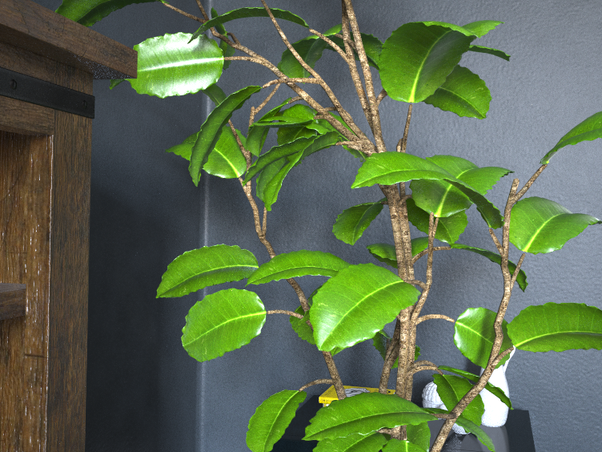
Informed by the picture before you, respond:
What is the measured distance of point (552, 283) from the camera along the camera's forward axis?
211cm

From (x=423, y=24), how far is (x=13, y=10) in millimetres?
543

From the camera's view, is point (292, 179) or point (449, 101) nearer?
point (449, 101)

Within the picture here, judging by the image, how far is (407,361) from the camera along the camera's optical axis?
3.71ft

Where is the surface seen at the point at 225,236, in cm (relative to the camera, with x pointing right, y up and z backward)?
(-25, -4, -239)

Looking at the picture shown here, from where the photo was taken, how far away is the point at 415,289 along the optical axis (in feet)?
3.35

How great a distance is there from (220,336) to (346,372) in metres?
1.13

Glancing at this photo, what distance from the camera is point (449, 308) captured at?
7.20ft

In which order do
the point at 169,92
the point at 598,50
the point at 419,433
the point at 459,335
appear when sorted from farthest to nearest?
the point at 598,50 → the point at 419,433 → the point at 169,92 → the point at 459,335

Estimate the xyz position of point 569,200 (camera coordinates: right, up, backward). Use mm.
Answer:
(808, 76, -2097)

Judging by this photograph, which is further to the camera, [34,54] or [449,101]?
[449,101]

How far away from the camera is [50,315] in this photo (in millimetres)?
902

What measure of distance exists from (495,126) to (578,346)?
1.23 meters

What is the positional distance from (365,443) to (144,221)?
1148mm

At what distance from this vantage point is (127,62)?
0.98 m

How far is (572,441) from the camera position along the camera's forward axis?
2100 mm

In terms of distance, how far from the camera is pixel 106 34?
5.93 feet

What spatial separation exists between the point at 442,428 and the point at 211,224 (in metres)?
1.45

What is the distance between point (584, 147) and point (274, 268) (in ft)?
4.20

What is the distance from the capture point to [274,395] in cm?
132

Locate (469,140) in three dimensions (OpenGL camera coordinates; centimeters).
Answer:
(52, 26, -217)

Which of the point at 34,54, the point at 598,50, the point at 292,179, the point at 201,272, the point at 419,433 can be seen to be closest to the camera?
the point at 34,54
